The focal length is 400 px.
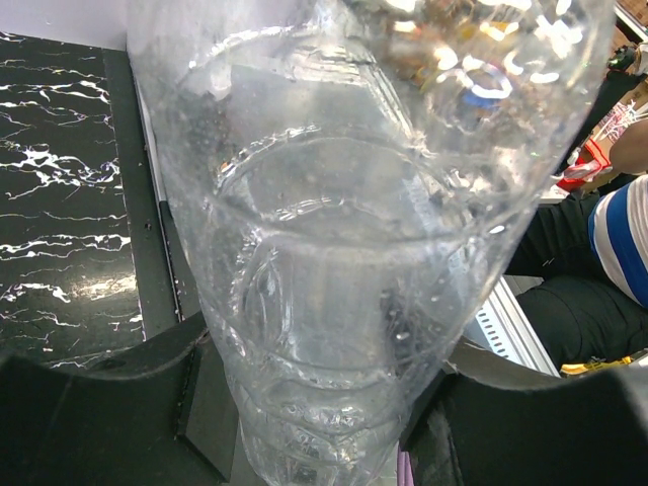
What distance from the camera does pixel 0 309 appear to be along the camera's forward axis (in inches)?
15.63

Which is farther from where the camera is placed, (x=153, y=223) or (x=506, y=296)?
(x=506, y=296)

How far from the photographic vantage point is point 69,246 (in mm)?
458

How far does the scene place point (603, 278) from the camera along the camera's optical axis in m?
0.882

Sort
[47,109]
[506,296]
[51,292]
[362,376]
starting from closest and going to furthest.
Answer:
1. [362,376]
2. [51,292]
3. [47,109]
4. [506,296]

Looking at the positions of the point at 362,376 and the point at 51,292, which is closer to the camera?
the point at 362,376

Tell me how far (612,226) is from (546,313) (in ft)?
0.870

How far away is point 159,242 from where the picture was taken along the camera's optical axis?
51.4 cm

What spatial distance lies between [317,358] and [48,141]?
0.606 meters

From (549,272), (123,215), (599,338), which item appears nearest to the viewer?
(123,215)

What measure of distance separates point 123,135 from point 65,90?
10.7cm

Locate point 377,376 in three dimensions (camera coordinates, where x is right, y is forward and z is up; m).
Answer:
(0.008, 0.063, -0.021)

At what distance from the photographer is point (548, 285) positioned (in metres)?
0.902

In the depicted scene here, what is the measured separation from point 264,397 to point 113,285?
1.490 ft

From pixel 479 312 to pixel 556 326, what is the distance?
0.228 metres

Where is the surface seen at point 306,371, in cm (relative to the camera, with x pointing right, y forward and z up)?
(-0.3, 6.4, -2.0)

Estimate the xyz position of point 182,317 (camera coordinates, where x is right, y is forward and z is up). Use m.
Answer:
(-0.170, 0.469, -0.084)

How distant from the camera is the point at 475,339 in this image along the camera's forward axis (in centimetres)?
64.4

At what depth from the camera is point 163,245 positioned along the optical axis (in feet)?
1.687

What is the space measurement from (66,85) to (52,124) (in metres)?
0.084

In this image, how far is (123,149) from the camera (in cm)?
56.3

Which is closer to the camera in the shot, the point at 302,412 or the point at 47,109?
the point at 302,412

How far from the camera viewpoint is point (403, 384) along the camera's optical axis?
2.51 inches
